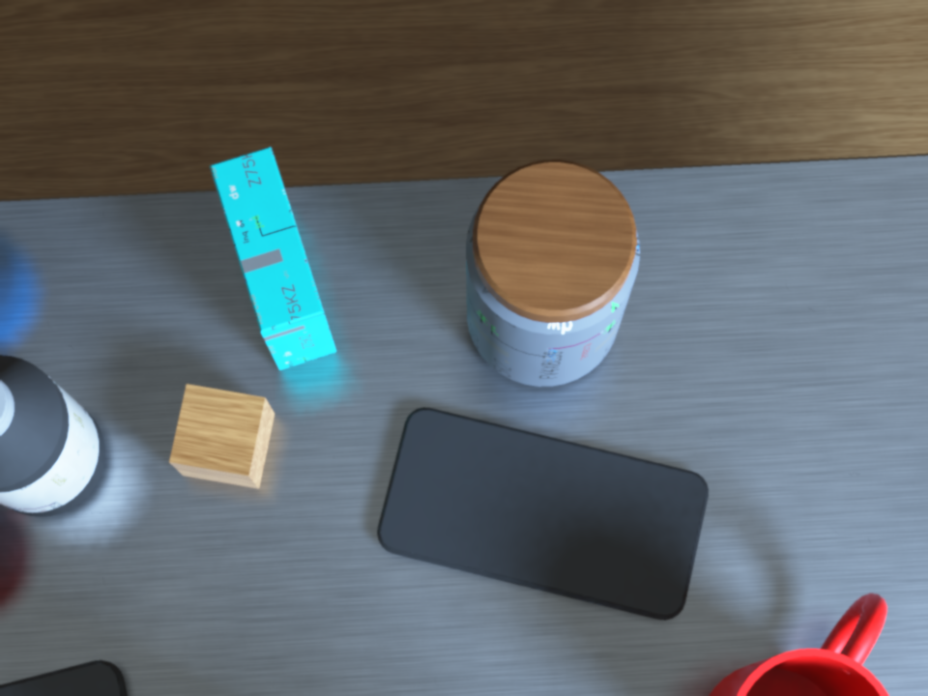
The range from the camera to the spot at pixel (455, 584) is 778 mm.
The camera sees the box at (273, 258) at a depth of 738 mm.
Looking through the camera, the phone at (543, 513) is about 777 mm away.
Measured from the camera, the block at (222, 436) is 758 mm away.
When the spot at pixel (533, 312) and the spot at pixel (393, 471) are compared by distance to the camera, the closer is the spot at pixel (533, 312).
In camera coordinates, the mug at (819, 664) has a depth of 704 mm.
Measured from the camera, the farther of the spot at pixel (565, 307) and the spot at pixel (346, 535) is the spot at pixel (346, 535).
